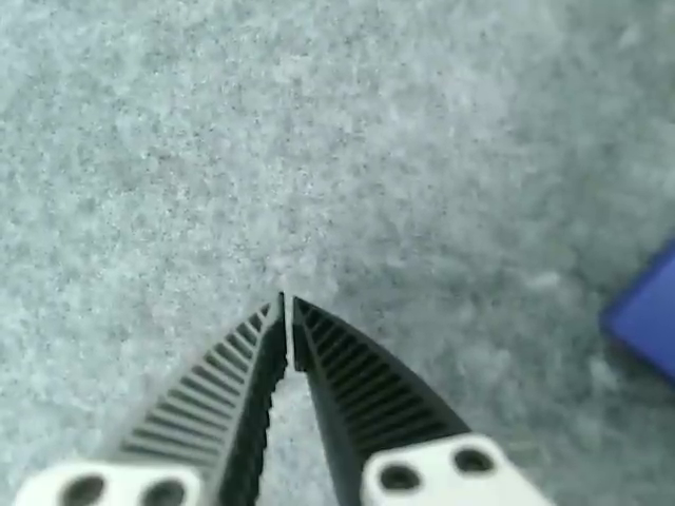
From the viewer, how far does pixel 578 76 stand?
0.419 feet

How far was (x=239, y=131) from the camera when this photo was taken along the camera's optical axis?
0.149m

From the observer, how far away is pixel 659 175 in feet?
0.403

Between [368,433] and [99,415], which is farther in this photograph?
[99,415]

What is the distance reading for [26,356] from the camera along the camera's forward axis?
6.46 inches

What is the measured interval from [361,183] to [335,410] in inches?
2.77

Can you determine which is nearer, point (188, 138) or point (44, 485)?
point (44, 485)

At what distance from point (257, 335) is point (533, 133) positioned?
9.0 centimetres

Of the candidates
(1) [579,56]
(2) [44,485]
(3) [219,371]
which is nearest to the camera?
(2) [44,485]

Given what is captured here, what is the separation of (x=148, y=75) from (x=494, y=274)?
124mm

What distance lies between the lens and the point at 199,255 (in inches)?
5.92

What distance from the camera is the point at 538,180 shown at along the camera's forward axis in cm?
12.9

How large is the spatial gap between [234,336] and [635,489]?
0.353 ft

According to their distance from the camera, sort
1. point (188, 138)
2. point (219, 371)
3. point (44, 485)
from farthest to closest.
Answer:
point (188, 138) > point (219, 371) > point (44, 485)

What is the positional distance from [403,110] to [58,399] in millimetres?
144

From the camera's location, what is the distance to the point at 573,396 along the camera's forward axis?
0.406ft

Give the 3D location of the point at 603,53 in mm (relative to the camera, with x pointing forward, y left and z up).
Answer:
(127, -73, 51)

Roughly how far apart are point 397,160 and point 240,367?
0.073 m

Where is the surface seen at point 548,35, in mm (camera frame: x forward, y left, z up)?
(130, -60, 57)

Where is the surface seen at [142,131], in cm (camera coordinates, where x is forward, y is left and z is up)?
(15.7, 6.0, 3.8)

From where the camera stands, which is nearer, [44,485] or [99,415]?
[44,485]

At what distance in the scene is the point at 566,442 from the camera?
12.4 centimetres

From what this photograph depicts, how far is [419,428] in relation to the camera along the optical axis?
83 millimetres
